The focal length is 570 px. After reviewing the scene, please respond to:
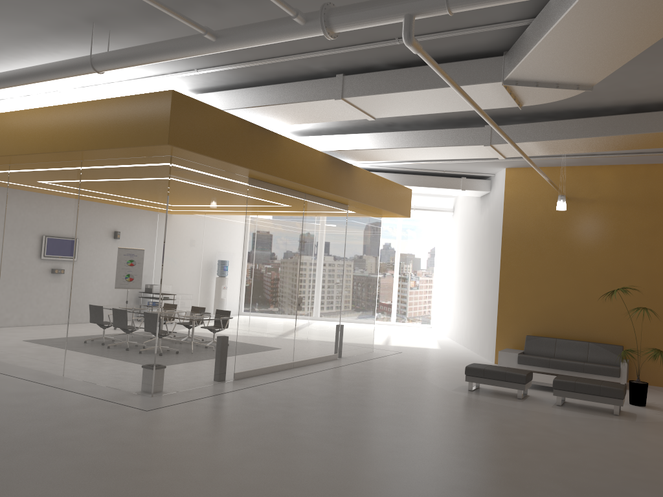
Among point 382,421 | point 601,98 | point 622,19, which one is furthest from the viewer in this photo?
point 601,98

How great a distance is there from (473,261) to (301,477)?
37.4 ft

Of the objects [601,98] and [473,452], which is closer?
[473,452]

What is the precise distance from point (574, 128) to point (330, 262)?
531 centimetres

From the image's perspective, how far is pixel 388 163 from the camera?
531 inches

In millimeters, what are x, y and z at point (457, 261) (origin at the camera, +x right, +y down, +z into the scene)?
(3862, 407, 17608)

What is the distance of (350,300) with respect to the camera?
1257 centimetres

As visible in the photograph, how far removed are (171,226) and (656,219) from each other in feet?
31.4

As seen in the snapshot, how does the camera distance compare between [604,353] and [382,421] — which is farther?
[604,353]

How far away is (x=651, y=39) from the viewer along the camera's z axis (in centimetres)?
509

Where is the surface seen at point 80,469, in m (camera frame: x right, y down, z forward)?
(-2.17, 1.91, 4.97)

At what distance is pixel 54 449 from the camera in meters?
5.43

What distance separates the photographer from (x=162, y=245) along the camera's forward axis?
7801mm

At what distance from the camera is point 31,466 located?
496cm

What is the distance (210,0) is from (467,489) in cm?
530

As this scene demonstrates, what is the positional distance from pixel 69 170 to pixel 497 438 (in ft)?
23.8

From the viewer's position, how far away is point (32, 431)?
593 cm

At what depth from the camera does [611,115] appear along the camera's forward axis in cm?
821

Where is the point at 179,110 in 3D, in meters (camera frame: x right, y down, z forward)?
(-1.93, -1.75, 7.27)

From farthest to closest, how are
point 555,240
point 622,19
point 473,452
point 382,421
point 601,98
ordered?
point 555,240 > point 601,98 > point 382,421 > point 473,452 > point 622,19

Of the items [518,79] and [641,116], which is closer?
[518,79]

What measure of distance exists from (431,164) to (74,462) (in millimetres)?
10223

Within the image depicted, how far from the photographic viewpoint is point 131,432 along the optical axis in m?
6.11
